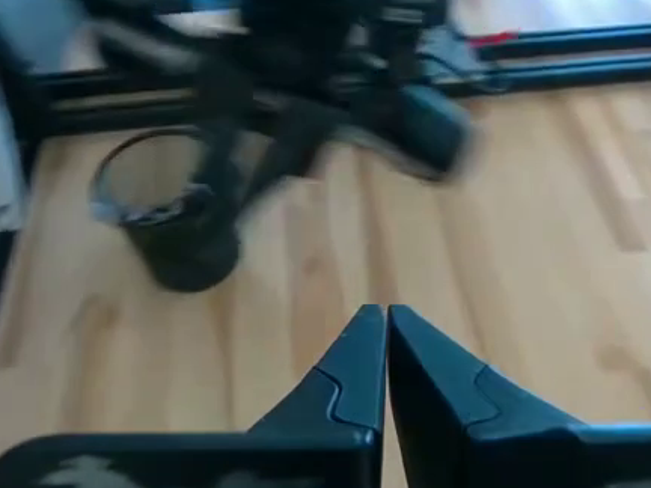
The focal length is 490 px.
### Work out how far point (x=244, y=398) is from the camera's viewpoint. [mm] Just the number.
356

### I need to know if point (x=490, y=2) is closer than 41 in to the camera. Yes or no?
Yes

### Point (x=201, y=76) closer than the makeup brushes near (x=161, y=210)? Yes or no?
Yes

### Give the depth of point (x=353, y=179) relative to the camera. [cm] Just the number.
45.8

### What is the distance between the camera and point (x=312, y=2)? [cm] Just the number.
21.3

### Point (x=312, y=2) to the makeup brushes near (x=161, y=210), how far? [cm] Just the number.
16.4

